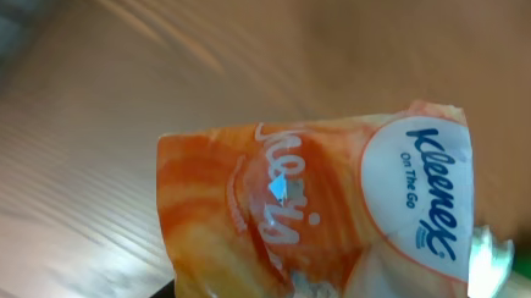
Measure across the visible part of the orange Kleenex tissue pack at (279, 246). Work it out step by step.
Physical size: about 5.9 cm
Opposite edges: (171, 261), (472, 221)
Size in pixels = sqrt((472 - 171)^2 + (261 - 221)^2) = 304 px
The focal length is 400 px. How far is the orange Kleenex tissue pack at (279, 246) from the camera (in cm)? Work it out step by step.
Depth = focal length * physical size / size in pixels = 400 * 5.9 / 304 = 7.8 cm
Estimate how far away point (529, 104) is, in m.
0.401
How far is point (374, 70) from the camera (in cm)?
36.8
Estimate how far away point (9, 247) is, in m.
0.323
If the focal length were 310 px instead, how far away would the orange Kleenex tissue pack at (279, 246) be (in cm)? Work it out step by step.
Depth = focal length * physical size / size in pixels = 310 * 5.9 / 304 = 6.0 cm
